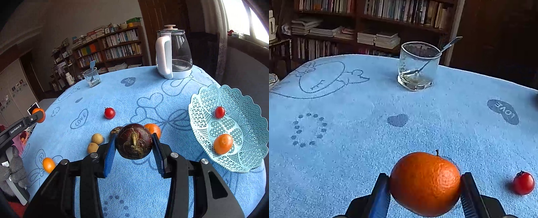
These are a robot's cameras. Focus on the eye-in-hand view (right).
What's the depth to the mandarin at x=425, y=183, in millimetres? Digits only.

101

The mandarin at x=425, y=183 is how far from the spot at pixel x=416, y=171, in millimetres? Digits only.

7

Distance of the spot at pixel x=459, y=54 from the lens, in millimetres? Digits only.

1963

which one is more distant the spot at pixel x=495, y=73 or the spot at pixel x=437, y=207

spot at pixel x=495, y=73

Is the spot at pixel x=491, y=204 more than 40 mm from where the picture was taken? (Y/N)

Y

I need the actual distance from the spot at pixel x=459, y=54 to the spot at pixel x=495, y=73, not the on-screen one. (in millimetres) Digits only.

371

In terms of depth, which comes first from the camera: the spot at pixel x=416, y=171 or the spot at pixel x=457, y=16?

spot at pixel x=416, y=171

